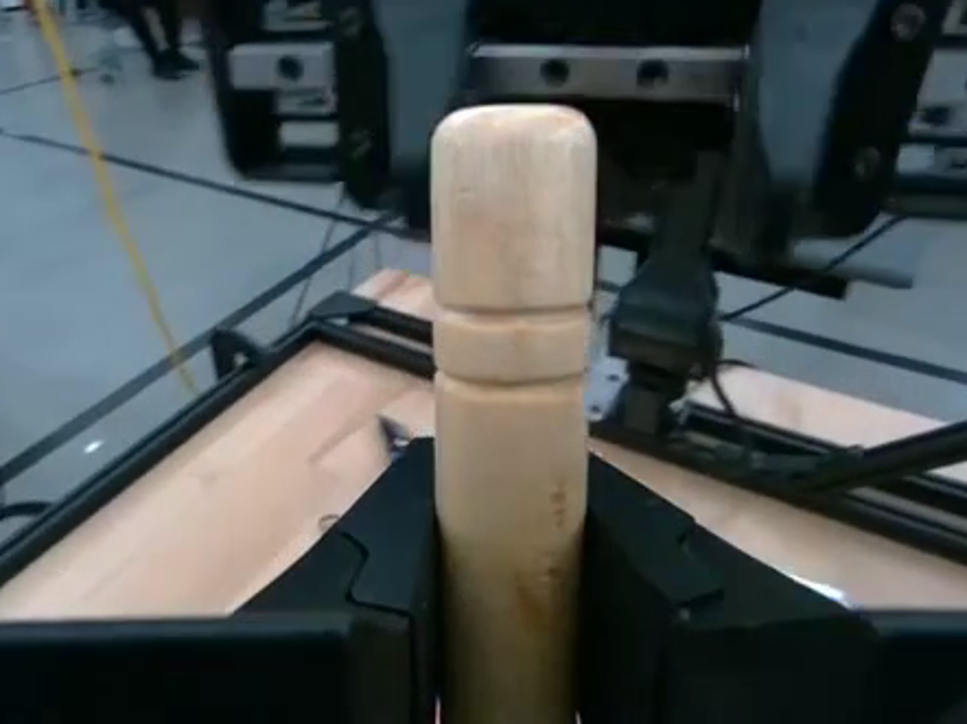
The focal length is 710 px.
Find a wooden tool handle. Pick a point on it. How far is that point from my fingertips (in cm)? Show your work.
Where the fingertips would meet: at (480, 461), depth ≈ 11.0 cm
Wooden tool handle: at (513, 265), depth ≈ 7.6 cm
Forward = object depth - fingertip depth = 7.6 - 11.0 = -3.4 cm
Right of the fingertips ≈ 0.0 cm
Down from the fingertips ≈ -2.7 cm
Straight-line distance = sqrt(forward^2 + right^2 + down^2) = sqrt((-3.4)^2 + 0.0^2 + (-2.7)^2) = 4.3 cm
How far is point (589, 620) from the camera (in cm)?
7.7
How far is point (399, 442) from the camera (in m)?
0.657
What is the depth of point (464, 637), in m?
0.081
